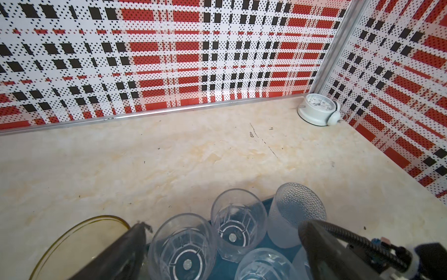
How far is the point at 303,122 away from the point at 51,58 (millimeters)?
717 mm

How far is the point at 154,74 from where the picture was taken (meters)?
0.506 m

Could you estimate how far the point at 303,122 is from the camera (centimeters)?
57.6 cm

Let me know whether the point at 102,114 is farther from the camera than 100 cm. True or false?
false

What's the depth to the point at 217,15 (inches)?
18.1 in

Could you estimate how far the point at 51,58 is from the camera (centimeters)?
39.3 cm

